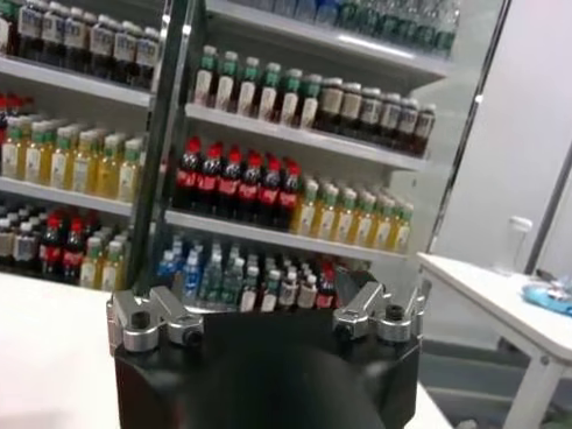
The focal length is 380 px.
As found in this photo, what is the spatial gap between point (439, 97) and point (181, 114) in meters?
0.90

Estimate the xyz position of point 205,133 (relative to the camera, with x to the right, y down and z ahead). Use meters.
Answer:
(-0.314, -0.314, 1.470)

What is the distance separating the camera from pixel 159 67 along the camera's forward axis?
106.8 centimetres

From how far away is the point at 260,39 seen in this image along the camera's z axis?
4.494 feet

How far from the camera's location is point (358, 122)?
1340mm

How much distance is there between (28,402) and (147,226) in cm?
90.6

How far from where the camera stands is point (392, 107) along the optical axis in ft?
4.35

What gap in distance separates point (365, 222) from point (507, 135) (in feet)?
3.50

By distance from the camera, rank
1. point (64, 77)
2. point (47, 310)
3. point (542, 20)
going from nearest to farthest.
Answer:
point (47, 310) → point (64, 77) → point (542, 20)

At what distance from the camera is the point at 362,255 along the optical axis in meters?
1.35

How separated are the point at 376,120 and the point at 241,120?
470 millimetres

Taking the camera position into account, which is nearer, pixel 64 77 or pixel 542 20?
pixel 64 77

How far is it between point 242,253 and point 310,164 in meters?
0.46

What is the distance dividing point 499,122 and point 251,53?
1269 mm

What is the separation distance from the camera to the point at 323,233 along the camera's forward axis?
1.36 m

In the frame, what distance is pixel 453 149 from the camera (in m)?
1.27

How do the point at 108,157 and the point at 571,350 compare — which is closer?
the point at 571,350

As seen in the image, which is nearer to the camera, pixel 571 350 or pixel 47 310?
pixel 47 310

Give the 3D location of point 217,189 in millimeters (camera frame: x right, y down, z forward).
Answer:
(-237, -86, 1300)

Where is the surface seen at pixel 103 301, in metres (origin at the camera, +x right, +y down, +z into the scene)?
(-0.235, 0.111, 0.477)

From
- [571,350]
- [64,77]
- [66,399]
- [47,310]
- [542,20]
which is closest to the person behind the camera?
[66,399]

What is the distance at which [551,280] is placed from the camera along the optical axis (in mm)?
1259

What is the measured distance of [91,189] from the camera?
122.0cm
